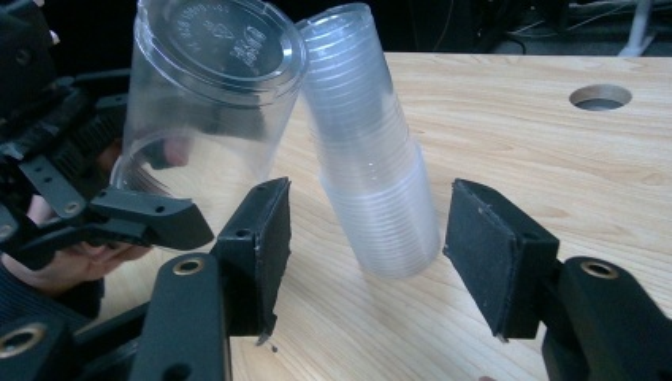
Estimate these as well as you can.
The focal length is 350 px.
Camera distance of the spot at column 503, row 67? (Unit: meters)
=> Looks like 0.447 m.
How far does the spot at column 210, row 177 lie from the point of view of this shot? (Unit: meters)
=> That's 0.124 m.
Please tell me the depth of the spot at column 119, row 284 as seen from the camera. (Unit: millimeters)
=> The depth is 363 mm.
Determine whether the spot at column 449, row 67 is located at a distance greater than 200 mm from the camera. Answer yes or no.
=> Yes.
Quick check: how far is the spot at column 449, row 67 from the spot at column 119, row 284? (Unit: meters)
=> It comes to 0.496 m.
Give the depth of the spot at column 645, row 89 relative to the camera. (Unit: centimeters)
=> Approximately 33.3 cm.
